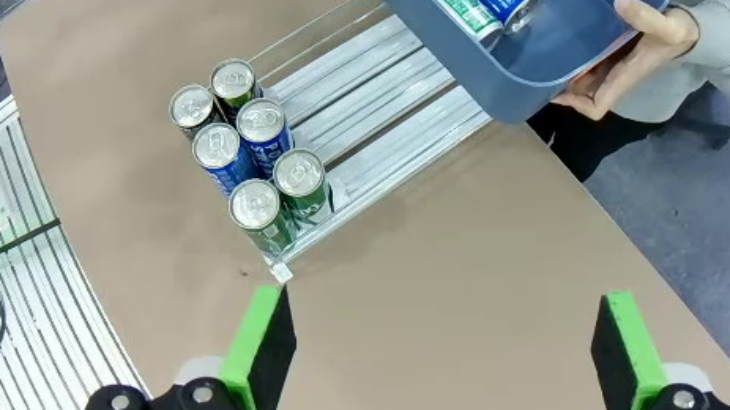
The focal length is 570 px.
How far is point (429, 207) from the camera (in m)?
0.699
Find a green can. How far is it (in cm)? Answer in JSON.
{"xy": [300, 174], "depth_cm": 55.6}
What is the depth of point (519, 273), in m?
0.674
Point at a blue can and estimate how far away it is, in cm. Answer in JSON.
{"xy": [223, 155], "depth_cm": 55.6}
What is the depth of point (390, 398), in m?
0.604
